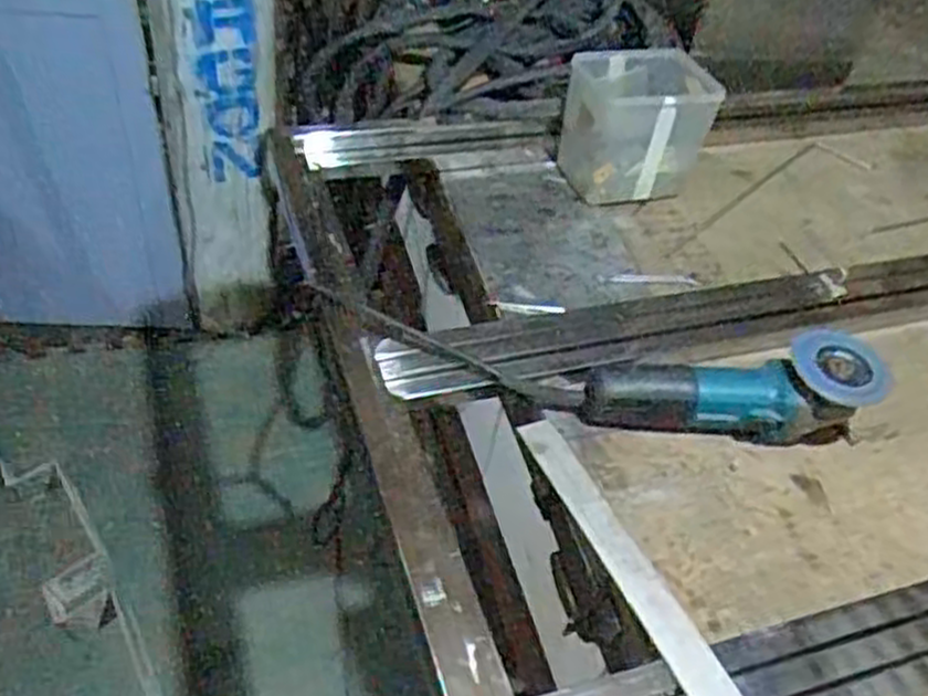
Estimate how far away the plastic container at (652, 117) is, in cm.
114.0
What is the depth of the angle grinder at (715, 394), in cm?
87.5
